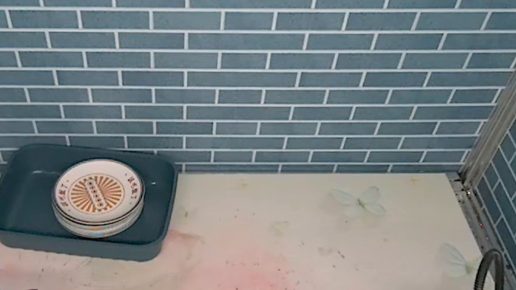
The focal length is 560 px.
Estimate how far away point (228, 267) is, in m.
1.10
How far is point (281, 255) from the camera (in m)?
1.12
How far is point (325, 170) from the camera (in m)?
1.30
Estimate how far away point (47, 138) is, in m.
1.22
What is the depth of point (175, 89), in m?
1.11
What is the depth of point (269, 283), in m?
1.07
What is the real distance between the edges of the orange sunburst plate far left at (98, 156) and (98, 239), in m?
0.19
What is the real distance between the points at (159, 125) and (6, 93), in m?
0.31
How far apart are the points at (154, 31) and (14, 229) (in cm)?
47.5
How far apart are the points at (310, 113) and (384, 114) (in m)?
0.15
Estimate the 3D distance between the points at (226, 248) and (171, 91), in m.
0.33
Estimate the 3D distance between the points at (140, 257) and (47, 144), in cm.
34.7
